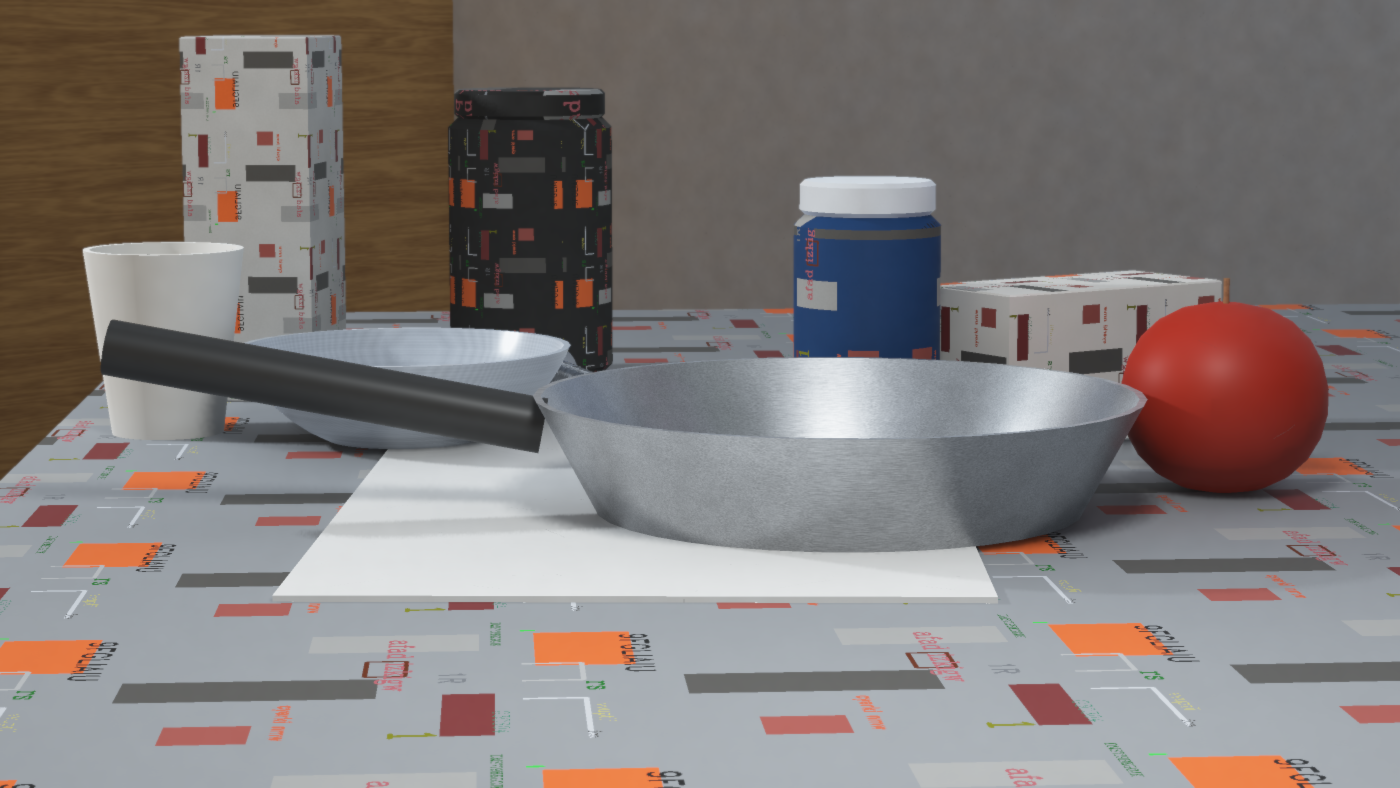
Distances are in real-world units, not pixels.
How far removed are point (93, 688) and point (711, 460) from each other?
10.52 inches

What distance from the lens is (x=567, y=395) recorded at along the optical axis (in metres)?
1.16

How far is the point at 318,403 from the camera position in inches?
43.69

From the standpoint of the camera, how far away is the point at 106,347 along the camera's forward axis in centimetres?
110.2

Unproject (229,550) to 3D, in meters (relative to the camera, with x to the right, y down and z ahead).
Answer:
(-0.173, 0.058, 1.053)

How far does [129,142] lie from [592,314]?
3490mm

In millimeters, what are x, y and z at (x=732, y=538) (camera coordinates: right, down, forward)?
(12, 53, 1044)

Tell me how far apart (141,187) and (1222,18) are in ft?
6.03

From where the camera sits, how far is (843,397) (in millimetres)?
1234

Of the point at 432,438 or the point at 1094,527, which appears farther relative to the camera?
the point at 432,438

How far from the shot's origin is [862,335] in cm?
125.4

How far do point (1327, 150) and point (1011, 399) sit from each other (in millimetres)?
3211

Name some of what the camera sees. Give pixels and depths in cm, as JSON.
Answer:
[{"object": "box", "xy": [268, 173], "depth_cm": 143.1}, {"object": "cup", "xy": [171, 304], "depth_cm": 130.6}]

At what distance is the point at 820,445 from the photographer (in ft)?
3.31

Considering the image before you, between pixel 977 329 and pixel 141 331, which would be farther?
pixel 977 329

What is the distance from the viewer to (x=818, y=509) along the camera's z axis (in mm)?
1026

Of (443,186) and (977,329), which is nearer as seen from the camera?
(977,329)

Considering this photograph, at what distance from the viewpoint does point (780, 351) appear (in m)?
1.66
